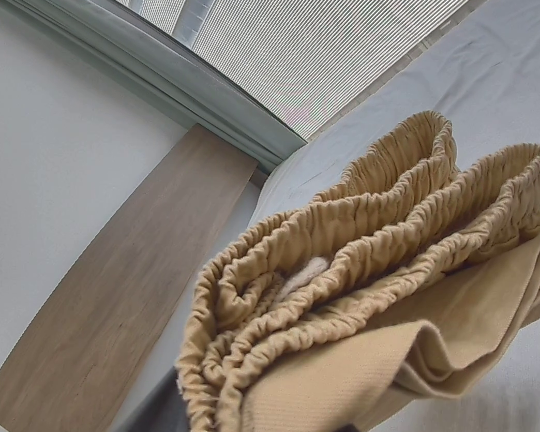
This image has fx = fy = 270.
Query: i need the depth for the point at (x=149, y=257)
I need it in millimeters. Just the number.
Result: 934
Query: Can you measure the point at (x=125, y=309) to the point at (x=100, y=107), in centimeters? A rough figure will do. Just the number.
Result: 96
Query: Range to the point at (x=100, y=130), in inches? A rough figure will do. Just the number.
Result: 41
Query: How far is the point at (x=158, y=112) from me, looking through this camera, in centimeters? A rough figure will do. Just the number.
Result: 128
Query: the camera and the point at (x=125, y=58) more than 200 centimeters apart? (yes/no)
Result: no
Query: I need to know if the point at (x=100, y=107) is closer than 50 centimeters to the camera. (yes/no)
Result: no
